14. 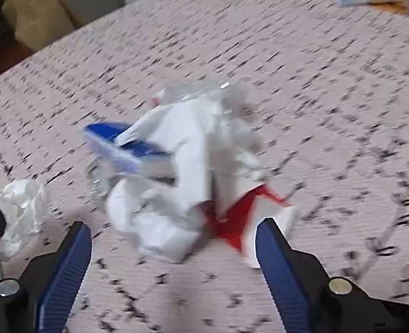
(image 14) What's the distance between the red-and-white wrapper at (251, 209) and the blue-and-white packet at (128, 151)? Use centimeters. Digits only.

8.6

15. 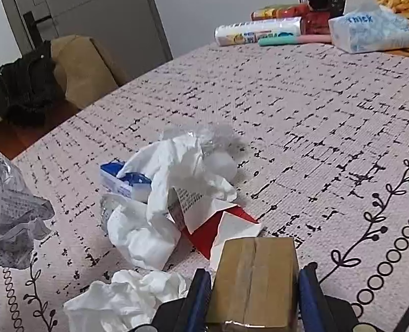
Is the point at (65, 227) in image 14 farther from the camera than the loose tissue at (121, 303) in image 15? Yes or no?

yes

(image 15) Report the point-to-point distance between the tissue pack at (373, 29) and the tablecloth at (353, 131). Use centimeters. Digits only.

28.2

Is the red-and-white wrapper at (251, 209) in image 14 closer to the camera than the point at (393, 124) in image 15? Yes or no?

yes

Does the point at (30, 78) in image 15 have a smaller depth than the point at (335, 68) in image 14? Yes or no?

no

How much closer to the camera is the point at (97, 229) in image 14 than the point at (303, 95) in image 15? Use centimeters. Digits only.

15.7

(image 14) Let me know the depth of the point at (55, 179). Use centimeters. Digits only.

26.0

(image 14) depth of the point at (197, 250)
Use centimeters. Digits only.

19.5

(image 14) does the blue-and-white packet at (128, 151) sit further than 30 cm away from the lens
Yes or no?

no

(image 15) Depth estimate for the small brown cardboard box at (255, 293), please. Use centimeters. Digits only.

10.4

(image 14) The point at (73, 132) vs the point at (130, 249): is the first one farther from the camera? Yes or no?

yes

